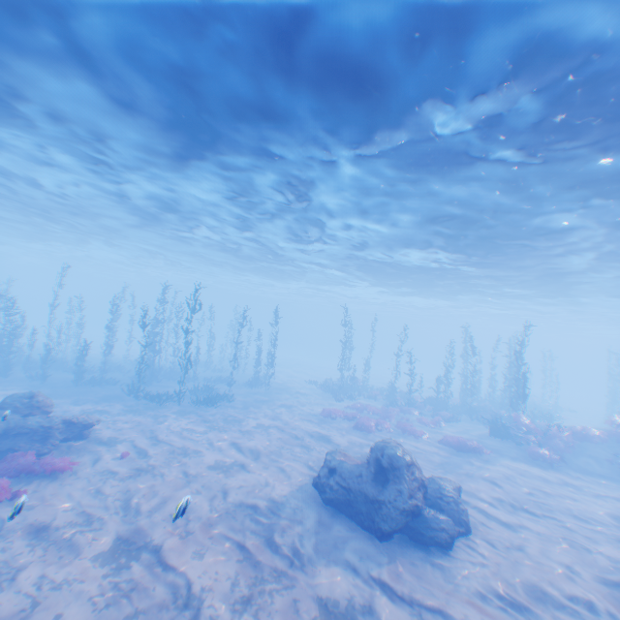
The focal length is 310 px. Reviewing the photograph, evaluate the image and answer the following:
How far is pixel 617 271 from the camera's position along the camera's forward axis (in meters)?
22.0

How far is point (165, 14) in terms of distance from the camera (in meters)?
7.06

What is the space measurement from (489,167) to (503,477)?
1382 cm

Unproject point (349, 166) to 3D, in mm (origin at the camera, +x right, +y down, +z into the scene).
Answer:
(1585, -5812, 12523)

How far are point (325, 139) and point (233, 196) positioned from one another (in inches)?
304

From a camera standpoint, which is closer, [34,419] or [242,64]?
[242,64]

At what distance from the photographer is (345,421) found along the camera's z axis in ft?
69.4

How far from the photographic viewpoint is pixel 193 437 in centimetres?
1524

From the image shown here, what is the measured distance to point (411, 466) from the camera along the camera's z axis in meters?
10.5

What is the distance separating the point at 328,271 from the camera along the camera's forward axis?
117ft

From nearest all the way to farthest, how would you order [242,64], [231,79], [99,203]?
[242,64]
[231,79]
[99,203]

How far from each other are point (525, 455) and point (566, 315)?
128 feet

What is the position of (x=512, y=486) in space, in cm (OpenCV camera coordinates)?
(904, 787, 1380)

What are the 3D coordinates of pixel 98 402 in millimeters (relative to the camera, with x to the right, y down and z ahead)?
(-12760, 5577, 18688)

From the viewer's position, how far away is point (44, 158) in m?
15.3

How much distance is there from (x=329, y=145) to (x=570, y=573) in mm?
15071

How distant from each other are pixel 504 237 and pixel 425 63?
13.9 meters

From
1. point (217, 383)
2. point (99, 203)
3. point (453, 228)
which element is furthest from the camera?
point (217, 383)

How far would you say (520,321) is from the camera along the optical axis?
62.4 meters

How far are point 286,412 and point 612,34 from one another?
21.5 meters

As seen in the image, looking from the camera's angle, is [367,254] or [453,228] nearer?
[453,228]

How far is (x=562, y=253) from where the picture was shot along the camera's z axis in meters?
19.6

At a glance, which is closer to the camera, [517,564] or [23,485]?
[517,564]
